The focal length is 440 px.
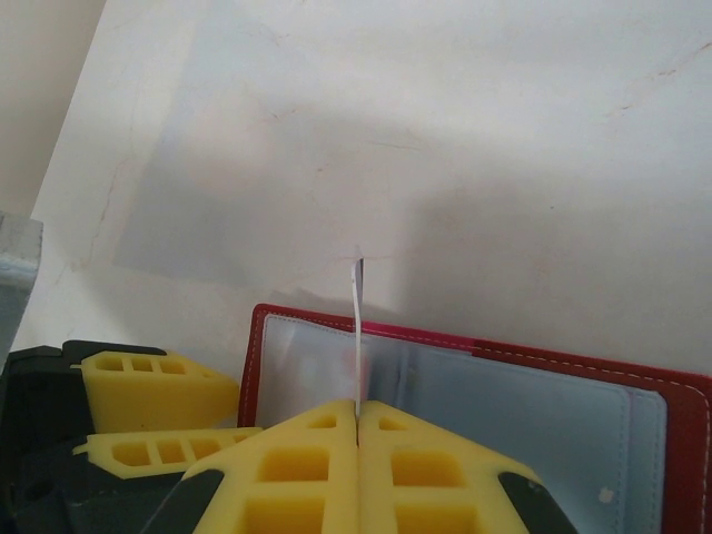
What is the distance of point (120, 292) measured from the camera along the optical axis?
29.8 cm

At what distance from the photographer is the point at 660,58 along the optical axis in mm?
117

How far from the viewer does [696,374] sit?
3.91 inches

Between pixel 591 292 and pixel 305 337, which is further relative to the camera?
pixel 305 337

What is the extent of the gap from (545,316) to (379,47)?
0.13 metres

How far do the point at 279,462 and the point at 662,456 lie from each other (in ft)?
0.29

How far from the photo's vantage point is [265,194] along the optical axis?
0.710 feet

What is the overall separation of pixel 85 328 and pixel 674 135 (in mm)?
365

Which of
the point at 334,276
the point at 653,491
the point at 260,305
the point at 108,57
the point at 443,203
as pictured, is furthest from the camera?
the point at 108,57

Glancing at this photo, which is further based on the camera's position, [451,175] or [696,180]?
[451,175]

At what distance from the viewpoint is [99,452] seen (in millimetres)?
125

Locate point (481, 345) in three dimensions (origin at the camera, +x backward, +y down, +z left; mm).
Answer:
(-133, 24, -39)

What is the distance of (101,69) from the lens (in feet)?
1.41

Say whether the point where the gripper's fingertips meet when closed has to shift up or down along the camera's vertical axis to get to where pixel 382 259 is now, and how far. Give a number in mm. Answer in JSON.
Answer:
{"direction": "up", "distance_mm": 36}

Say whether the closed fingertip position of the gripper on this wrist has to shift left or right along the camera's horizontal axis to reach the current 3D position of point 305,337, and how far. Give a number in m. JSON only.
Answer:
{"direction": "left", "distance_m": 0.021}

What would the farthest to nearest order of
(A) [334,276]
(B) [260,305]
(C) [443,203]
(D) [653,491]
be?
1. (B) [260,305]
2. (A) [334,276]
3. (C) [443,203]
4. (D) [653,491]

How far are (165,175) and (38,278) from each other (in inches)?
9.35

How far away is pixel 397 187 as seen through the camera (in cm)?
16.5

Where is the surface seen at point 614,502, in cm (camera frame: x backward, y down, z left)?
(-10.4, 5.7, -6.3)

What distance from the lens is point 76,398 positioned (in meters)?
0.16

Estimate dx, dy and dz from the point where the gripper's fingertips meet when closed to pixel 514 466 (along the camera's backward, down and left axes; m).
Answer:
(0.028, -0.003, -0.023)

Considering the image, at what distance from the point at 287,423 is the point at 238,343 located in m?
0.13

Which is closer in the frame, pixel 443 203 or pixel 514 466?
pixel 514 466

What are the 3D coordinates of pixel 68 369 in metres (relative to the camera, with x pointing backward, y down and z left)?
(-0.155, 0.037, 0.102)

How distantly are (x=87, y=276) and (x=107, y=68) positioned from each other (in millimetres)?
216

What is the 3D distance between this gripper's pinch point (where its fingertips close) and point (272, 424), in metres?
0.10

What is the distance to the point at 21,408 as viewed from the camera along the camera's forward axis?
0.484 ft
